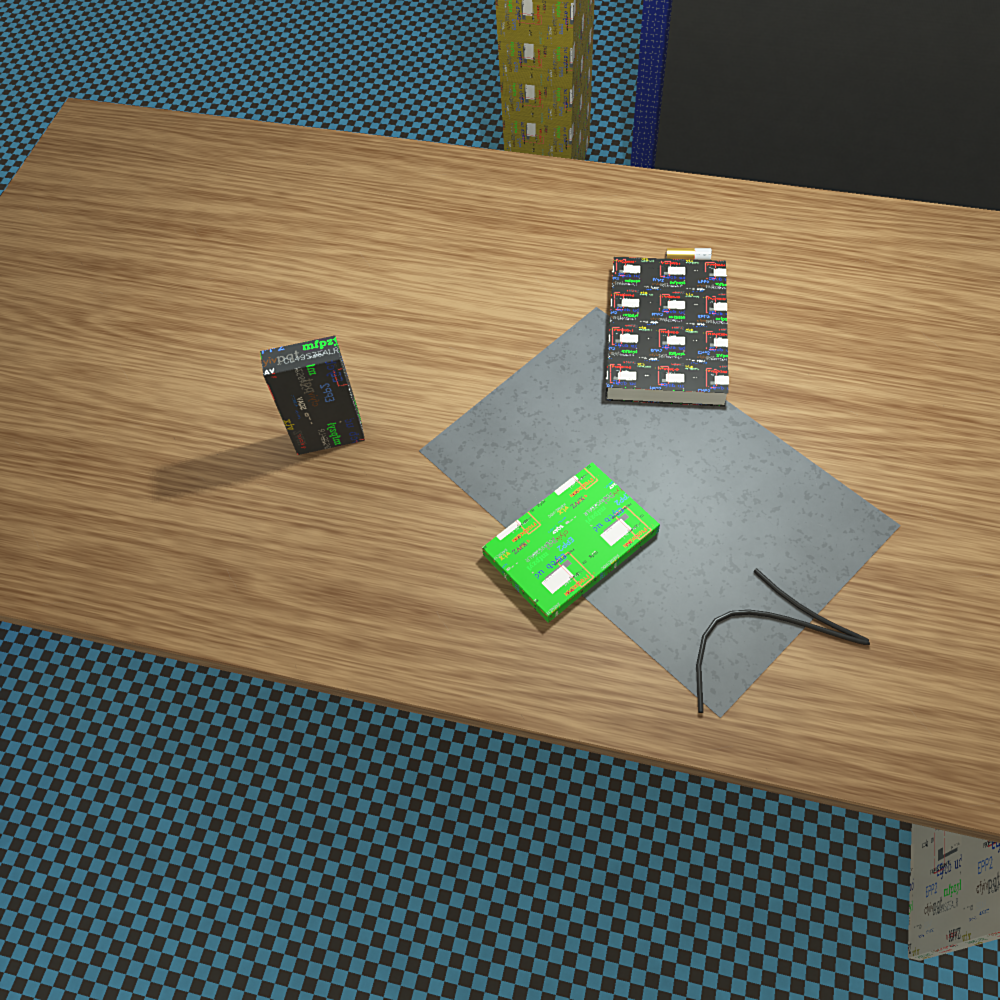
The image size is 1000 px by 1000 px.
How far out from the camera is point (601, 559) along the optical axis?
1181 mm

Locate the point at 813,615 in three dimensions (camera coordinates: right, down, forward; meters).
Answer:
(0.372, 0.137, 1.147)

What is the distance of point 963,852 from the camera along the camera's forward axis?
5.082ft

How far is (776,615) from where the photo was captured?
1.15 metres

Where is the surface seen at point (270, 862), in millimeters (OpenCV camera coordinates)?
(-441, 697, 1860)

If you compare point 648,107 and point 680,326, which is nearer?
point 680,326

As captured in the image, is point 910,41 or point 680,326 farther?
point 910,41

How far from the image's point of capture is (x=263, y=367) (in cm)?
116.2

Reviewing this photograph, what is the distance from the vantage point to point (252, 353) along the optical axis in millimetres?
1402

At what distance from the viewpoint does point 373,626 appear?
1177mm

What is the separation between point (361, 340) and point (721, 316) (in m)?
0.51

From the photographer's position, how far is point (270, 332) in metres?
1.42

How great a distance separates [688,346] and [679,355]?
0.02 metres

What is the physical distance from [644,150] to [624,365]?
4.613 feet

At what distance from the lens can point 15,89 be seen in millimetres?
3089

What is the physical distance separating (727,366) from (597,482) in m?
0.25

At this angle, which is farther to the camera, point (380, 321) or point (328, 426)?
point (380, 321)
